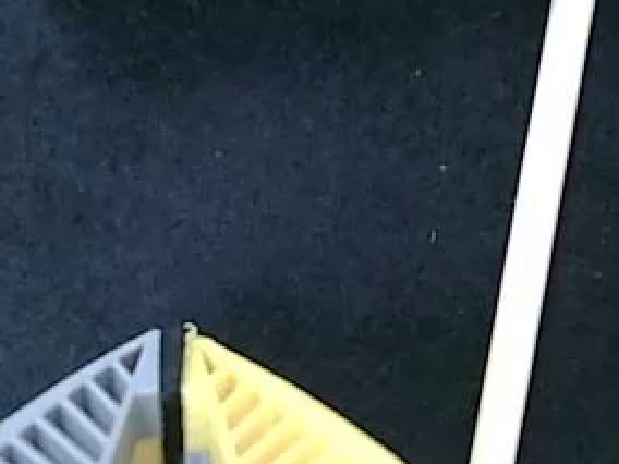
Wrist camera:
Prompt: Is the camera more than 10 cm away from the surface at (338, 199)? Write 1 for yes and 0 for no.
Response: 1

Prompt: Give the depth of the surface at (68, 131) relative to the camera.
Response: 13.4 cm

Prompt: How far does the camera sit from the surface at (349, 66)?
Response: 13.7 cm

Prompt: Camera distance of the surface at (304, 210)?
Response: 13.6 cm

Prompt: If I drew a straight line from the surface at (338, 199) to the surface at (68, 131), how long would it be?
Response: 3.8 cm

